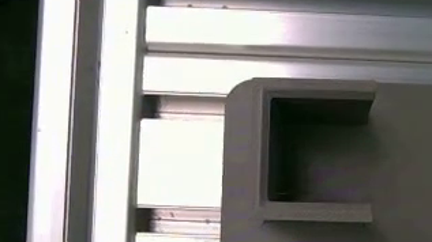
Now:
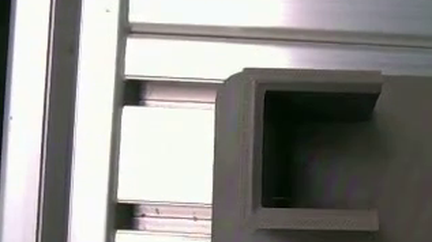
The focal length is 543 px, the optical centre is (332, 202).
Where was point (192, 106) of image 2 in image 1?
[204, 118]
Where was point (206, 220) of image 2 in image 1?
[217, 223]
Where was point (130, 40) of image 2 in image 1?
[147, 58]
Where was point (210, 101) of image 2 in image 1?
[220, 113]
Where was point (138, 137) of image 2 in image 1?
[155, 147]
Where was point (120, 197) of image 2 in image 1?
[139, 202]
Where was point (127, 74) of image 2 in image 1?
[144, 89]
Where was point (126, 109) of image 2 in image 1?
[143, 121]
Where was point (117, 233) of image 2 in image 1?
[137, 235]
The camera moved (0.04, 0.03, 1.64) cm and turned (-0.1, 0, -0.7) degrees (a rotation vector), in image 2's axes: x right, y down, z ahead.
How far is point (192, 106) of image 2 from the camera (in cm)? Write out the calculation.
Same point in image 1: (204, 118)
Lens distortion: small
With the camera's turn undone = (204, 118) rotated by (0.1, 0, 0.7) degrees = (205, 115)
Parallax in x = 205 - 192 = 13 px
Pixels from centre = 205 - 332 = -127 px
Depth = (focal length × move right - pixels from centre × move ahead) / parallax = (543 × 0.04 - (-127) × 1.64) / 13 = (21.72 - (-208.28)) / 13 = 230 / 13 = 17.7 cm
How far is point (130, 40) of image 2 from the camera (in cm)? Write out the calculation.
Same point in image 1: (147, 58)
Lens distortion: small
With the camera's turn undone = (147, 58) rotated by (0.1, 0, 0.7) degrees = (149, 55)
Parallax in x = 149 - 130 = 19 px
Pixels from centre = 149 - 332 = -183 px
Depth = (focal length × move right - pixels from centre × move ahead) / parallax = (543 × 0.04 - (-183) × 1.64) / 19 = (21.72 - (-300.12)) / 19 = 321.84 / 19 = 16.9 cm
